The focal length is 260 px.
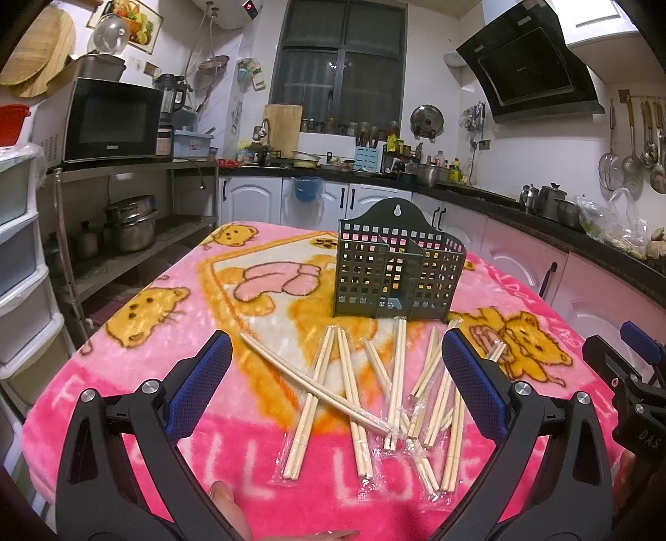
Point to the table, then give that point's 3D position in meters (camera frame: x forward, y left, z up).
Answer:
(137, 374), at (0.187, 0.198, -0.111)

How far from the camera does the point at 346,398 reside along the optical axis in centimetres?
21.0

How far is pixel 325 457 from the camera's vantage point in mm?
154

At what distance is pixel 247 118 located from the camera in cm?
182.3

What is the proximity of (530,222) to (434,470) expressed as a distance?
65.7 centimetres

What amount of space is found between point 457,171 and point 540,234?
54.41 inches

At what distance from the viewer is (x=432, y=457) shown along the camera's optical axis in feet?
0.492

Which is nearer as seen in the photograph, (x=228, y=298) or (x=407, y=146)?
(x=228, y=298)

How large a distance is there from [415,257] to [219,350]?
27.8 cm

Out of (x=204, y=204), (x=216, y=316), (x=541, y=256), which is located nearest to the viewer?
(x=216, y=316)

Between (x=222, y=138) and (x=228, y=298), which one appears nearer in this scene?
(x=228, y=298)

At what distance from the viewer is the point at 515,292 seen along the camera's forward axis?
18.93 inches

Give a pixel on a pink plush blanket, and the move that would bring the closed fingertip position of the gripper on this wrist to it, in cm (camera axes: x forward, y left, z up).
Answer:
(233, 449), offset (1.7, 7.5, -10.5)

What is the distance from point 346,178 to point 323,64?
4.417 feet

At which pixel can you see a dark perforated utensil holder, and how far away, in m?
(396, 279), 0.345 m

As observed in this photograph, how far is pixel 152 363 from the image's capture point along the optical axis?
0.684 ft

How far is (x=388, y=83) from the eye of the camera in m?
1.828

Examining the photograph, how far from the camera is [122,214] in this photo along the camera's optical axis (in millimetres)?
726

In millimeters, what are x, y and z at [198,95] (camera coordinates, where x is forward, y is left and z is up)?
(1420, 1010, 1271)

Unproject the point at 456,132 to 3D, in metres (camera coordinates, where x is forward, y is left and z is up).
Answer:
(1.858, -1.094, 1.167)
